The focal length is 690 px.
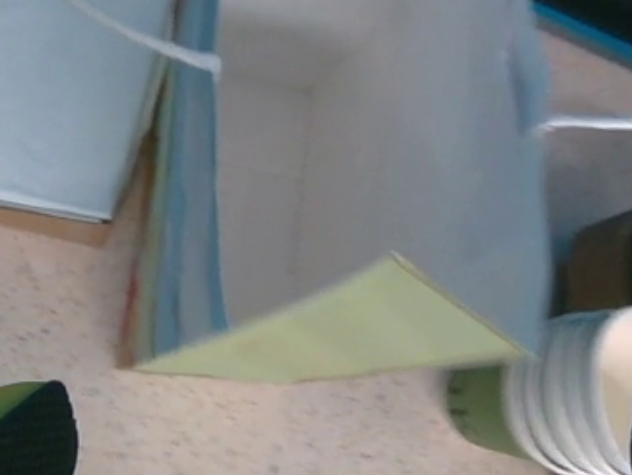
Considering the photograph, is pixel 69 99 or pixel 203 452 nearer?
pixel 69 99

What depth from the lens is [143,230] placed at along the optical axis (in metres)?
0.45

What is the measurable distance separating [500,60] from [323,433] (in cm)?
28.6

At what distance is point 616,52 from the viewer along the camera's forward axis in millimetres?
642

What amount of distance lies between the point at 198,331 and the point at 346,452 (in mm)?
271

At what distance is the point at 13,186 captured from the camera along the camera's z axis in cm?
36.9

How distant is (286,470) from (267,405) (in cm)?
4.1

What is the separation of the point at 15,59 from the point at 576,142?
453mm

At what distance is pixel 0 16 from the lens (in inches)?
15.18

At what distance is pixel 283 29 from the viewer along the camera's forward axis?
409 mm

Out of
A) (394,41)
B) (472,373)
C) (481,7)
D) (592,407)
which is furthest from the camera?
(472,373)

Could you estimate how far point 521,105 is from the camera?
0.25m

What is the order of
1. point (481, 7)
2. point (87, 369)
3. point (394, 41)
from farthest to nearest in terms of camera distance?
point (87, 369)
point (394, 41)
point (481, 7)

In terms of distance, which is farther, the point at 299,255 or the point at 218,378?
the point at 299,255

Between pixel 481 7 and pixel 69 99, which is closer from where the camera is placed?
pixel 481 7

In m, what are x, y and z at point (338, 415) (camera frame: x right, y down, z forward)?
(0.015, 0.116, 0.466)

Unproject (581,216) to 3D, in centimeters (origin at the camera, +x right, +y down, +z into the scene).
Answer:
(22.6, -1.8, 57.7)

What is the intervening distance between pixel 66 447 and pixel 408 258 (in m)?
0.25

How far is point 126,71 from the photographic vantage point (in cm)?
40.5

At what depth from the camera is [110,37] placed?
0.41 metres

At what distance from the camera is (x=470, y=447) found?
1.625ft

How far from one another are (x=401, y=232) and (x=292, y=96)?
20.3 centimetres

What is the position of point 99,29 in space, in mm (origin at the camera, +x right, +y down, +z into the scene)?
(-129, -124, 404)
